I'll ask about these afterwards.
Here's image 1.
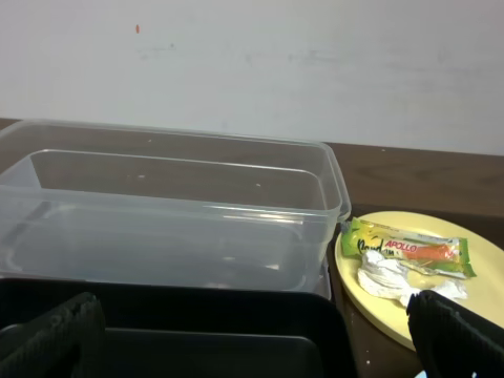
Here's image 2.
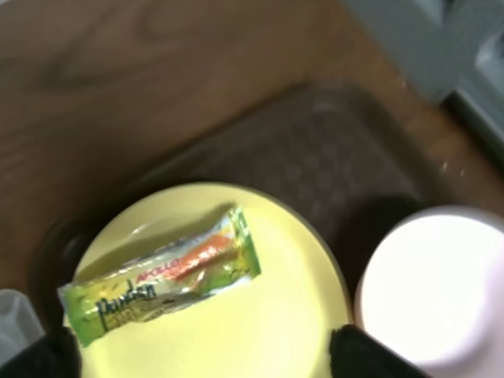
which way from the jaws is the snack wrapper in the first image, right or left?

right

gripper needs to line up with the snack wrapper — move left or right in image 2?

left

